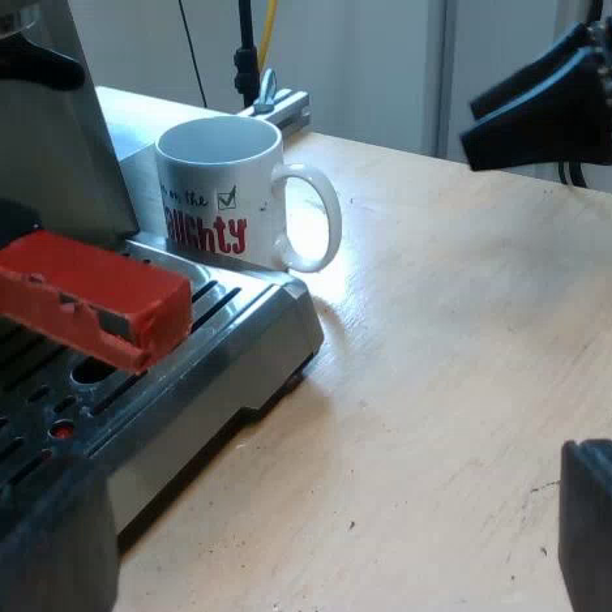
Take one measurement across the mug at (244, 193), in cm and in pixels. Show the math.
True size ≈ 10.9 cm
Edge pixels: (161, 193), (334, 193)
Size in pixels = 334 - 161 = 173 px
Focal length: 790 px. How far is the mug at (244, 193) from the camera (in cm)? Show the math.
Depth = focal length × true size / size in pixels = 790 × 10.9 / 173 = 49.8 cm
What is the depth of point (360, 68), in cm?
135.7
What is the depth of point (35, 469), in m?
0.326
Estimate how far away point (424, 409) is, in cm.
43.0
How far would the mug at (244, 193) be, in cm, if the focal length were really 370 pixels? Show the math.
Depth = focal length × true size / size in pixels = 370 × 10.9 / 173 = 23.3 cm
